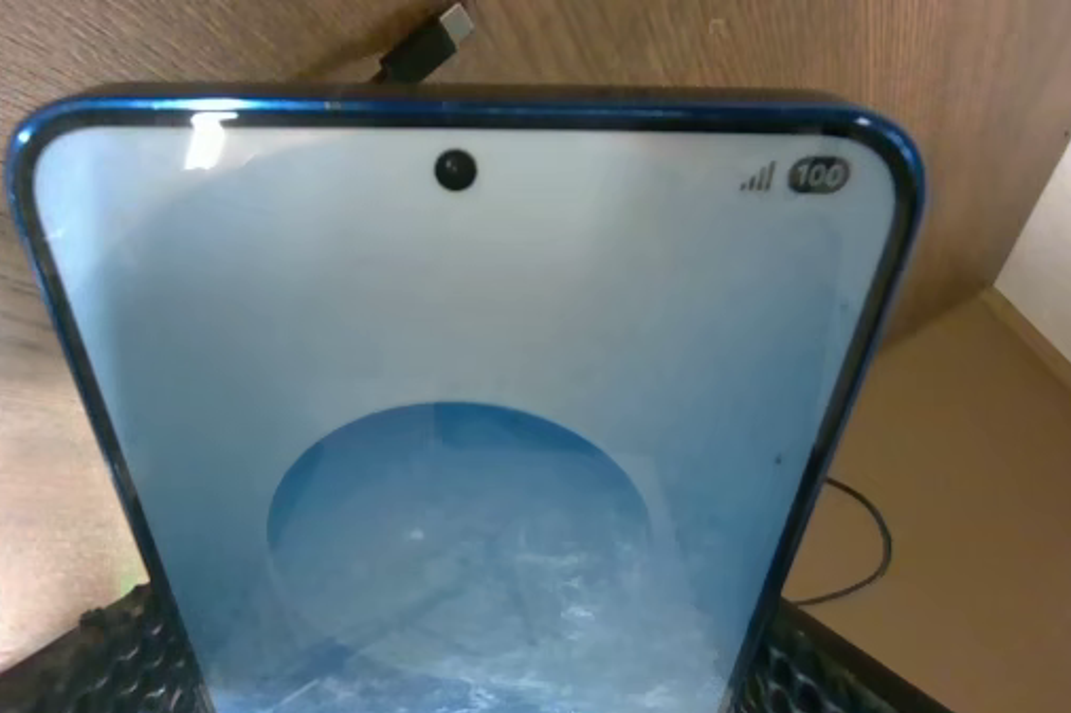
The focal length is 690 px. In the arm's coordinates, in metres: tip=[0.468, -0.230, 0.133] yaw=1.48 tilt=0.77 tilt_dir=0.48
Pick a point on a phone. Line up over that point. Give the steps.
Phone: pixel (468, 320)
Going straight down, the gripper lands at: (470, 625)
Gap right in the image ~ 0.010 m
Gap up in the image ~ 0.047 m
Image right, in the arm's axes = (cos(yaw), sin(yaw)) = (cos(1.48), sin(1.48)) = (0.091, 0.996)
Image up, in the arm's axes = (-sin(yaw), cos(yaw)) = (-0.996, 0.091)
Move = gap right * image right + gap up * image up = 0.010 * (0.091, 0.996) + 0.047 * (-0.996, 0.091) = (-0.046, 0.014) m
New position = tip + move = (0.468, -0.230) + (-0.046, 0.014) = (0.422, -0.216) m
Length of the move = sqrt((-0.046)**2 + 0.014**2) = 0.048 m
Lined up before moving (within 0.02 m)? 0.048 >= 0.02, so no
